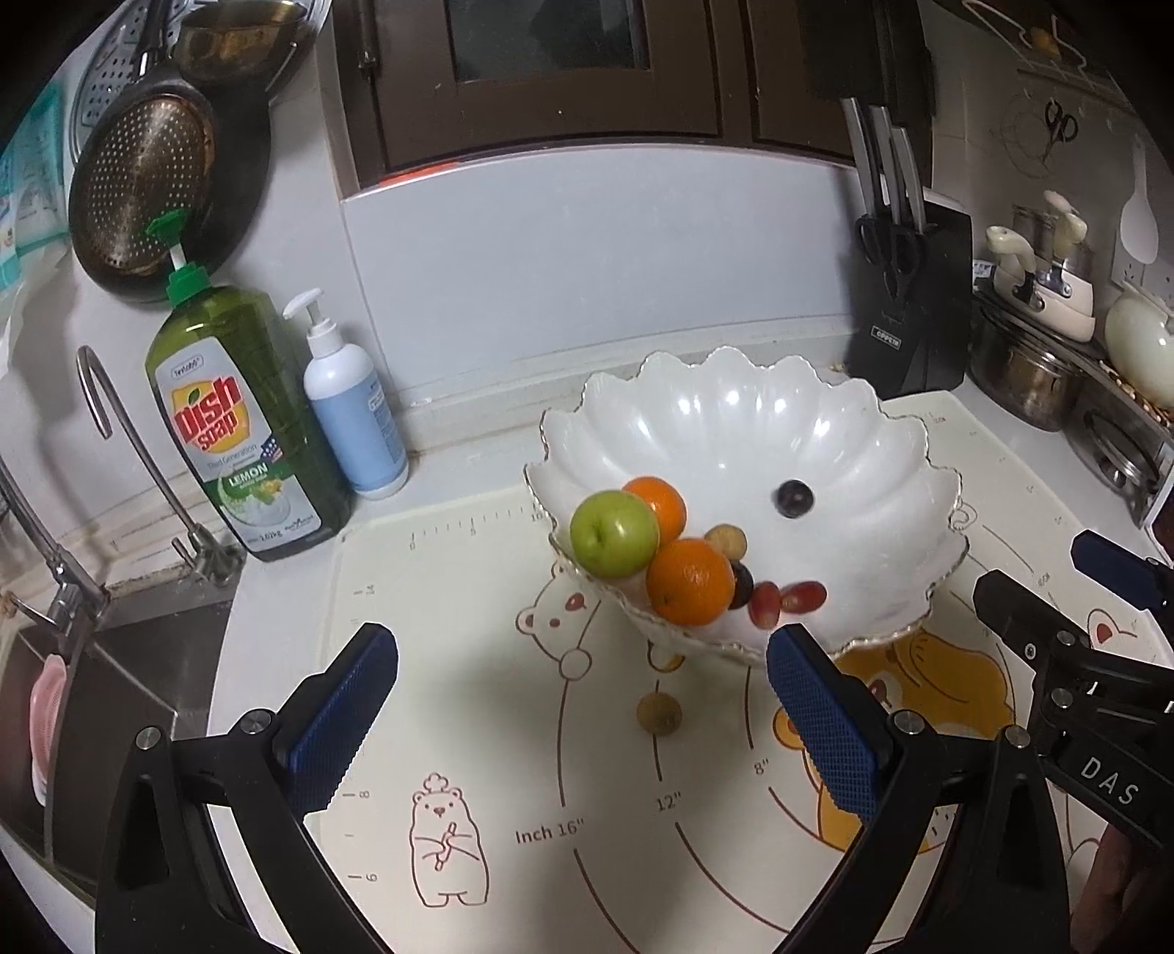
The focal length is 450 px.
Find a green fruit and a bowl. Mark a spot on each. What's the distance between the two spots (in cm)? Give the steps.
Green fruit: at (613, 525), depth ≈ 22.6 cm
Bowl: at (723, 428), depth ≈ 36.0 cm
Offset across the image ≈ 12.5 cm
Depth offset = 36.0 - 22.6 = 13.4 cm
Straight-line distance = sqrt(offset across the image^2 + depth offset^2) = sqrt(12.5^2 + 13.4^2) = 18.3 cm
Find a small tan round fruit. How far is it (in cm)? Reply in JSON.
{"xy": [658, 713], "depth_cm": 19.8}
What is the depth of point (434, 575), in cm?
30.2
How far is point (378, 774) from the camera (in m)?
0.197
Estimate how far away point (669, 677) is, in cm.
23.1
